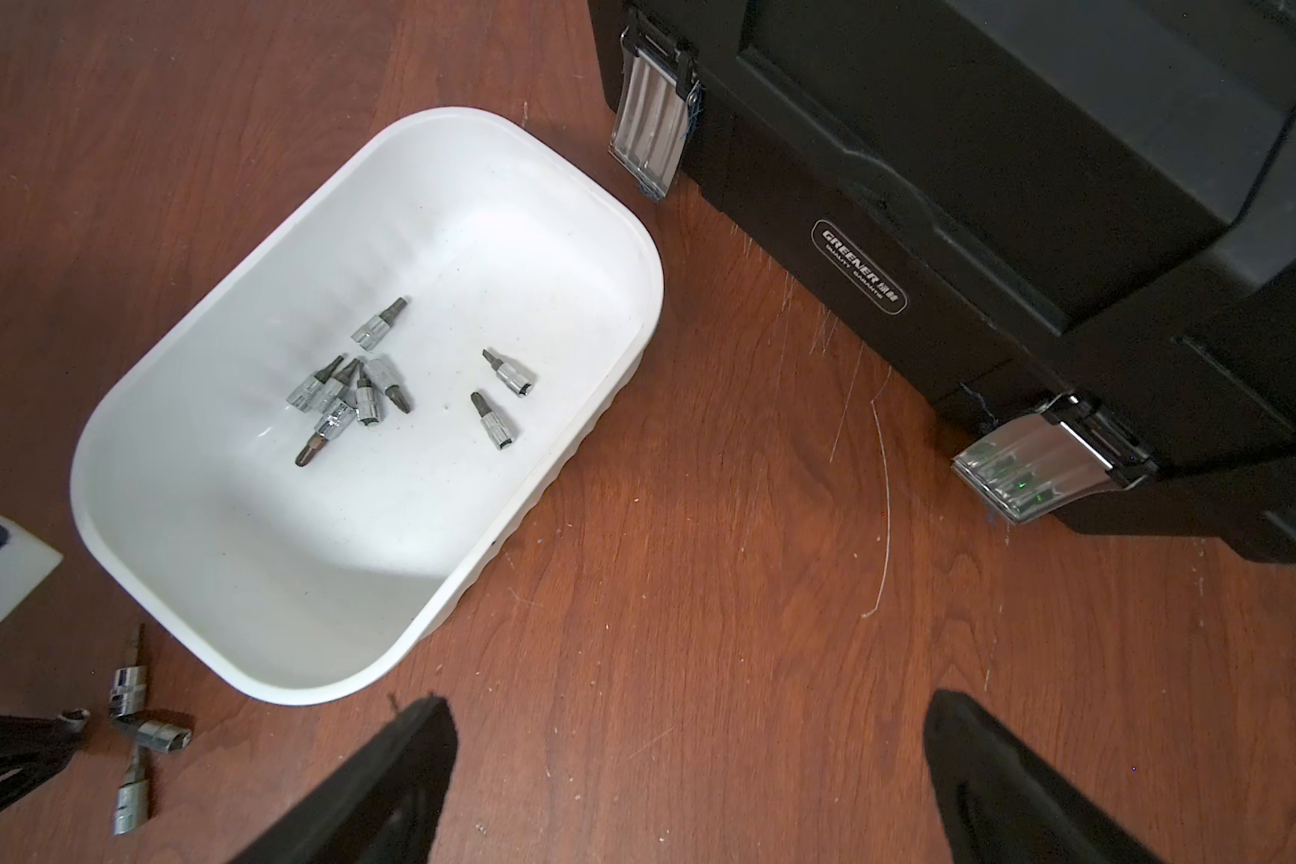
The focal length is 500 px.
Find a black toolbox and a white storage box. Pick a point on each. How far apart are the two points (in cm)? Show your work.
Black toolbox: at (1099, 200), depth ≈ 15.3 cm
White storage box: at (296, 571), depth ≈ 25.4 cm
Offset across the image ≈ 34.9 cm
Depth offset = 25.4 - 15.3 = 10.1 cm
Total distance = √(offset across the image² + depth offset²) = √(34.9² + 10.1²) = 36.3 cm
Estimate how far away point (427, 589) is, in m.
0.254
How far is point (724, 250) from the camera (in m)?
0.311
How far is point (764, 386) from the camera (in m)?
0.295
